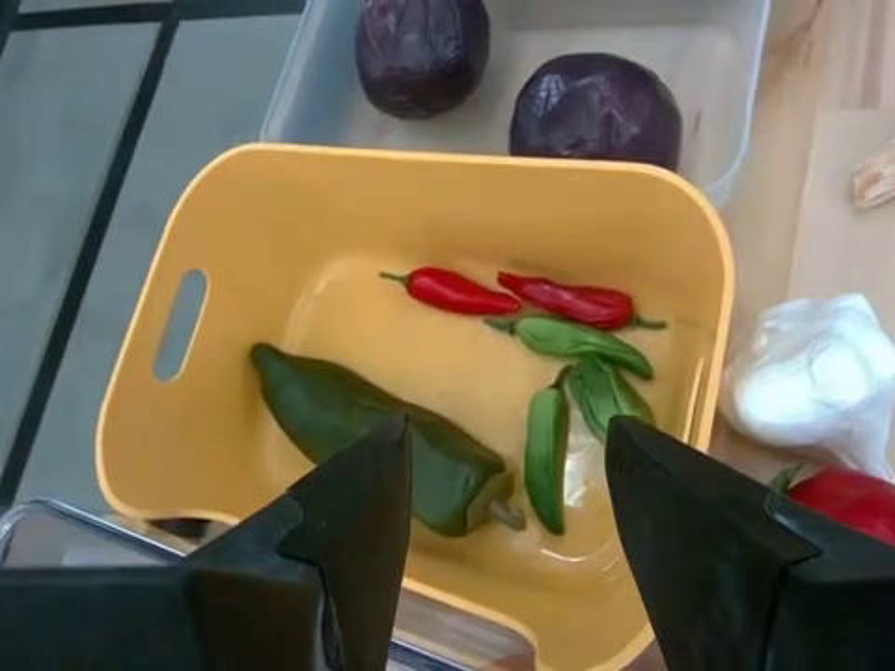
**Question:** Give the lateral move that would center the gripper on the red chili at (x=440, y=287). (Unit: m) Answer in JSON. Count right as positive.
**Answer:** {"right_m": -0.016}

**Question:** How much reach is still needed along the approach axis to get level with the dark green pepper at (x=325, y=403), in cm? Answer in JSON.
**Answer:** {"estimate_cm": 13.0}

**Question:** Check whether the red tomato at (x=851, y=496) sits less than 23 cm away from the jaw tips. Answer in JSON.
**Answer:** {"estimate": true}

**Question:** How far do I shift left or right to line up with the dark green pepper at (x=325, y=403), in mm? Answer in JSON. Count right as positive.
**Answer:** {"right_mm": -64}

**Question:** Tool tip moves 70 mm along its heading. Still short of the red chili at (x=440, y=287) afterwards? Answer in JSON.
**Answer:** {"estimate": true}

